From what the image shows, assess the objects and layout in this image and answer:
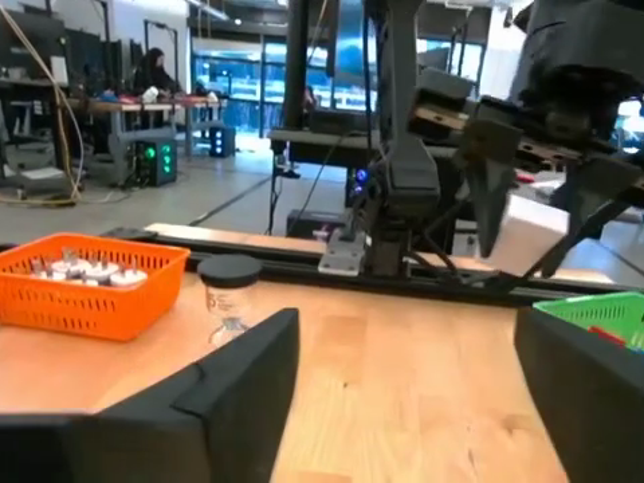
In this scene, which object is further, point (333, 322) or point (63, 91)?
point (63, 91)

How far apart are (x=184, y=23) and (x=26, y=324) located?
4905 mm

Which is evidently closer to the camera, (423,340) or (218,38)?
(423,340)

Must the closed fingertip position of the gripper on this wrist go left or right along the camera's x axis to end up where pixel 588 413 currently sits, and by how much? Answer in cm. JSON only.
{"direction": "right", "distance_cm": 2.6}

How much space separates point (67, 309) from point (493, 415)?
36.3 centimetres

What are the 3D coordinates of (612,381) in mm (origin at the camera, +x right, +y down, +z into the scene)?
(47, 23, 66)

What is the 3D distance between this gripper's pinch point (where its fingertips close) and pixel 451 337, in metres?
0.358

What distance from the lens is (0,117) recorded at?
153.80 inches

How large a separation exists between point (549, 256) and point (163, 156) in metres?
4.383

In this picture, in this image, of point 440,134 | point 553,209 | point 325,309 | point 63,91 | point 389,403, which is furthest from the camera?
point 63,91

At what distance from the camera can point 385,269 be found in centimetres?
53.8

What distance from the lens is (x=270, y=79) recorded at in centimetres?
467.7

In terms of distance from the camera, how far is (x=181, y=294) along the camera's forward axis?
1.634 ft

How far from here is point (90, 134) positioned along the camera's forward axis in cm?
407.5

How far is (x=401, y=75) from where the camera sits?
0.497 metres

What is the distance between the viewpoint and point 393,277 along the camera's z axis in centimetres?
53.7

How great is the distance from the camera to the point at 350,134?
3.052 feet

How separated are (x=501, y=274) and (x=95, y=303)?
433 mm

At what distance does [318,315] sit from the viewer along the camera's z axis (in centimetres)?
47.0

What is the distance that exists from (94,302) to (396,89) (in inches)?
14.73

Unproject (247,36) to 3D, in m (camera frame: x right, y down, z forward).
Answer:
(-0.755, -2.122, 4.607)

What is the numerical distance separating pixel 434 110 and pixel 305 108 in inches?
30.29

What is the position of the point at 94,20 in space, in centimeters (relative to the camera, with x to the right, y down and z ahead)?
(-214.0, -209.6, 435.1)

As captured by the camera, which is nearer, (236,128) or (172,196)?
(172,196)

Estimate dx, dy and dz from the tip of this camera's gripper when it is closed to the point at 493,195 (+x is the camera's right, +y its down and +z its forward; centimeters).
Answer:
(8.0, -4.8, 14.0)

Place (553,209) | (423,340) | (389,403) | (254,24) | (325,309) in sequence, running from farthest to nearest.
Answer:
1. (254,24)
2. (325,309)
3. (423,340)
4. (389,403)
5. (553,209)

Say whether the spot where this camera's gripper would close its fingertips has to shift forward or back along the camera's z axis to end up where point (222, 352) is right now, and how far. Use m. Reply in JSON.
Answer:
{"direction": "back", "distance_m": 0.027}
